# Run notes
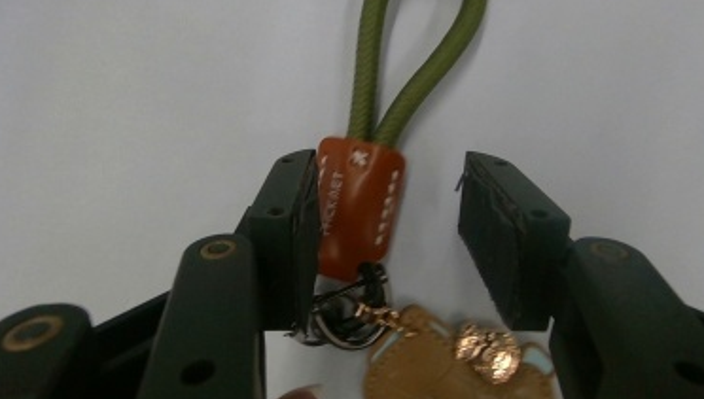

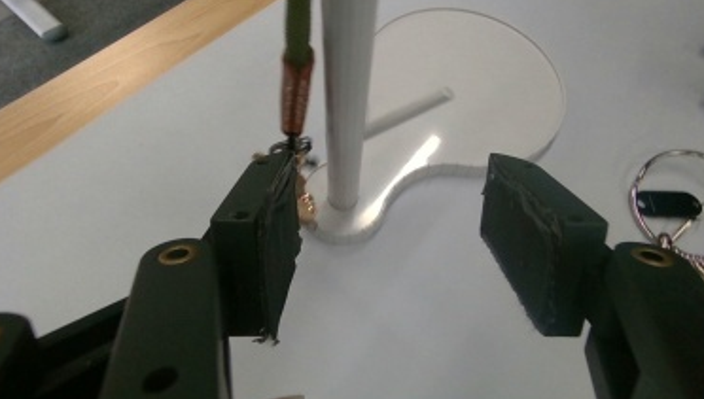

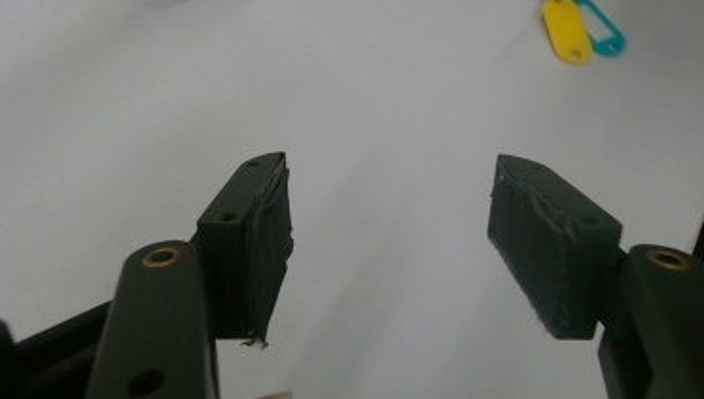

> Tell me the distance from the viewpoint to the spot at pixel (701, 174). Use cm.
It's about 20.6 cm away.
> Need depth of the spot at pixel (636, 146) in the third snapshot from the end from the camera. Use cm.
12.2 cm or so.
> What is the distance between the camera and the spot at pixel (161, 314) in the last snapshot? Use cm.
I'd say 6.3 cm.
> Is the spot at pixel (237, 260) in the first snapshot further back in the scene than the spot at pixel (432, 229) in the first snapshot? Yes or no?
no
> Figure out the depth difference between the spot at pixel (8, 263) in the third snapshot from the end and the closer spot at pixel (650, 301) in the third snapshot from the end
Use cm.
Just about 7.6 cm.
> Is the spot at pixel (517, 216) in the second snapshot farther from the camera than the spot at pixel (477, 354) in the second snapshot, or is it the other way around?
The farther one is the spot at pixel (477, 354) in the second snapshot.
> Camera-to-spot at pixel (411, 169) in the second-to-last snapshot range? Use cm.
Close to 28.8 cm.
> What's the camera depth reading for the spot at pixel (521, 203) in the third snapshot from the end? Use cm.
That's 7.8 cm.
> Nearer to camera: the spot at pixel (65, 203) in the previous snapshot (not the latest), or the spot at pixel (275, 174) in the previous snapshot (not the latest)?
The nearer one is the spot at pixel (275, 174) in the previous snapshot (not the latest).
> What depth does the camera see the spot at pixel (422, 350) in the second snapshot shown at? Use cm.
Close to 24.5 cm.
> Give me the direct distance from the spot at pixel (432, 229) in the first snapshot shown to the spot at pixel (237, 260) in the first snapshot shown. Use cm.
7.0 cm
